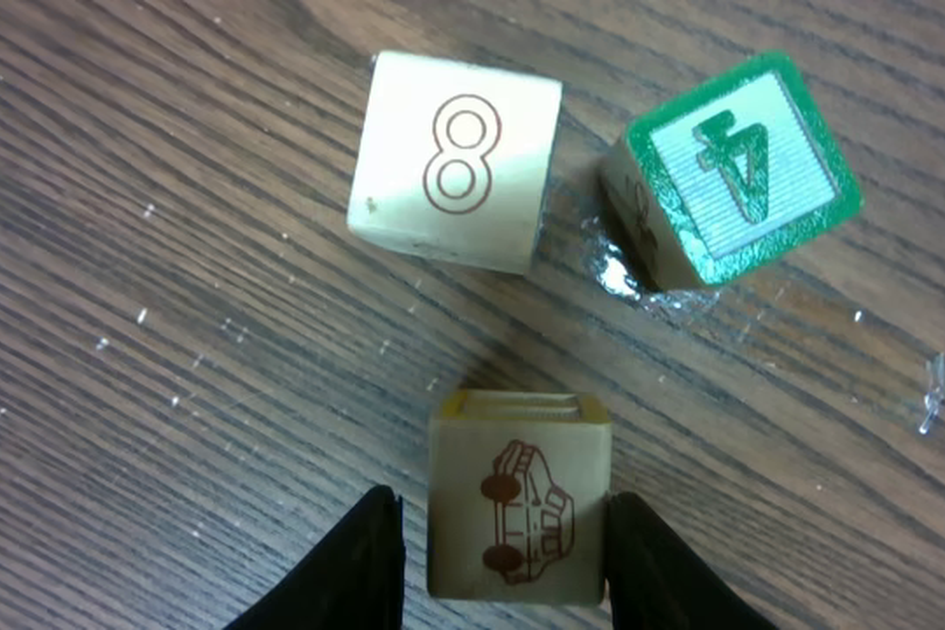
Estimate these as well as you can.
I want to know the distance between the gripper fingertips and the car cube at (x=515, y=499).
0.012 metres.

